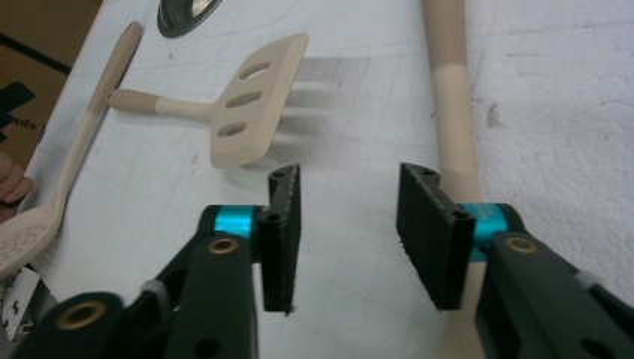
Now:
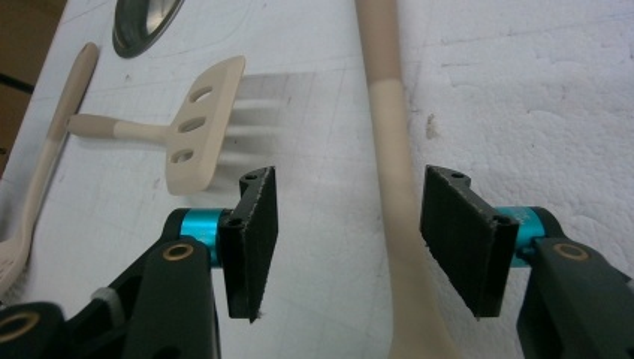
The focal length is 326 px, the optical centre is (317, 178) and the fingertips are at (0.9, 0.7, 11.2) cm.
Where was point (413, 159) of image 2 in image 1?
[473, 146]
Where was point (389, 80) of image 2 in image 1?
[452, 66]
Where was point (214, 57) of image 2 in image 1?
[263, 39]
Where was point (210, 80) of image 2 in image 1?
[266, 56]
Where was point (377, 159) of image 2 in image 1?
[434, 144]
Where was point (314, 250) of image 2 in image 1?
[360, 232]
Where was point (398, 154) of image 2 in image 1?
[458, 140]
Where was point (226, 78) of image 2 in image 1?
[287, 54]
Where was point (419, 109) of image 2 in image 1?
[480, 98]
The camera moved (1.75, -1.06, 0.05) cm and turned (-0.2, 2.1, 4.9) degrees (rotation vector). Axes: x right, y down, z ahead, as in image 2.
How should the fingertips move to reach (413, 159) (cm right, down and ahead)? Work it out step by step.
In image 1: (473, 146)
Lens distortion: small
Corrected for the turn = (473, 146) rotated by (0.2, -2.1, -4.9) degrees = (455, 133)
Shift in x = 455 - 413 = 42 px
Pixels from centre = 455 - 317 = 138 px
Depth = (focal length · move right - pixels from centre · move ahead) / shift = (326 · 1.75 - 138 · 0.05) / 42 = (570.5 - 6.9) / 42 = 563.6 / 42 = 13.4 cm
Right of the camera = (x - centre x) · depth / focal length = (413 - 317) · 13.4 / 326 = 3.9 cm
Down from the camera = (y - centre y) · depth / focal length = (159 - 178) · 13.4 / 326 = -0.8 cm
From the fingertips = (right, down, depth) - fingertips = (3.9, -0.8, 13.4) - (0.9, 0.7, 11.2) = (3.0, -1.5, 2.2) cm
Between the fingers? no
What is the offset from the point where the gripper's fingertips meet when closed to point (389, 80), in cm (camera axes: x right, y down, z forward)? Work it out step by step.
In image 1: (452, 66)
Lens distortion: small
Corrected for the turn = (452, 66) rotated by (0.2, -2.1, -4.9) degrees = (428, 56)
Shift in x = 428 - 389 = 39 px
Pixels from centre = 428 - 317 = 111 px
Depth = (focal length · move right - pixels from centre · move ahead) / shift = (326 · 1.75 - 111 · 0.05) / 39 = (570.5 - 5.55) / 39 = 564.95 / 39 = 14.5 cm
Right of the camera = (x - centre x) · depth / focal length = (389 - 317) · 14.5 / 326 = 3.2 cm
Down from the camera = (y - centre y) · depth / focal length = (80 - 178) · 14.5 / 326 = -4.4 cm
From the fingertips = (right, down, depth) - fingertips = (3.2, -4.4, 14.5) - (0.9, 0.7, 11.2) = (2.3, -5.1, 3.3) cm
Between the fingers? no
